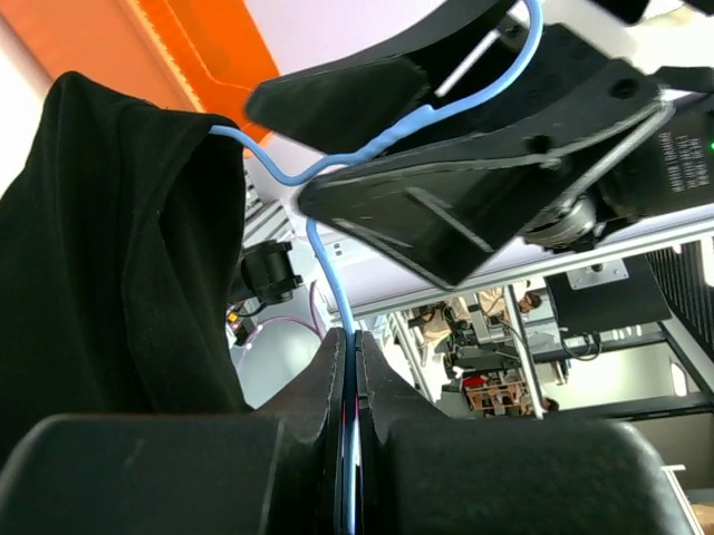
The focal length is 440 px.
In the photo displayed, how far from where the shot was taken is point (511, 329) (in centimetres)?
102.6

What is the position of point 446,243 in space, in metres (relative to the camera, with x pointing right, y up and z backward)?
(0.035, 0.011, -0.174)

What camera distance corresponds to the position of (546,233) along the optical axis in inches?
9.71

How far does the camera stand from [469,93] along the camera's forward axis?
8.06 inches

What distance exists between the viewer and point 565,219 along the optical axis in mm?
232

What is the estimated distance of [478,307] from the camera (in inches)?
41.80

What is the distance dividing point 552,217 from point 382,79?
11.7 cm

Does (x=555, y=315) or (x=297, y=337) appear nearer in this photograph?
(x=297, y=337)

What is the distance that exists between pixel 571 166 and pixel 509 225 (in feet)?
0.098

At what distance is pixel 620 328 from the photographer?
0.912 metres

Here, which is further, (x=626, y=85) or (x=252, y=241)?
(x=252, y=241)

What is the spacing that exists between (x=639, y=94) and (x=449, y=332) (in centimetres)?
139.2

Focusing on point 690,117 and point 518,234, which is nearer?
point 518,234

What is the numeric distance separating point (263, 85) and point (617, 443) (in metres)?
0.154

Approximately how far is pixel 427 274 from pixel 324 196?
6.1 cm

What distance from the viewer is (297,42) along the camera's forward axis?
77.6 cm

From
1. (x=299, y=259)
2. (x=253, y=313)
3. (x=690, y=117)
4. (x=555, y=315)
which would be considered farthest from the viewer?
(x=555, y=315)

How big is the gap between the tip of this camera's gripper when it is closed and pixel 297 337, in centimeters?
71.2

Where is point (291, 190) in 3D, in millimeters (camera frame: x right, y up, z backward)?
(-140, 171, -910)

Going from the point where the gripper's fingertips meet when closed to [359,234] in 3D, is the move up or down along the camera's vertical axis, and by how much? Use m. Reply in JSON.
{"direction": "up", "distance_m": 0.032}

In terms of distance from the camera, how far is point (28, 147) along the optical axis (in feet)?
1.459

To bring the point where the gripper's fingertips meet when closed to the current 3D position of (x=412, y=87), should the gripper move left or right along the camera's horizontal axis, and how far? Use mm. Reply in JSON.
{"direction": "right", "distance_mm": 24}

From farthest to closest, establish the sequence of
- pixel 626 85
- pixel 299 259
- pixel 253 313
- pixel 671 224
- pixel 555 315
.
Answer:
pixel 555 315 → pixel 671 224 → pixel 253 313 → pixel 299 259 → pixel 626 85

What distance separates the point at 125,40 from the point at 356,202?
42.4 centimetres

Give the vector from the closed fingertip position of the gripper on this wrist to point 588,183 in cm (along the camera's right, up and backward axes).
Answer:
(8.7, 5.2, -1.1)

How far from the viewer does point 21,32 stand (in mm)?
447

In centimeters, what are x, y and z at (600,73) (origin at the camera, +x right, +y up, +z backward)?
(8.3, 6.8, -14.8)
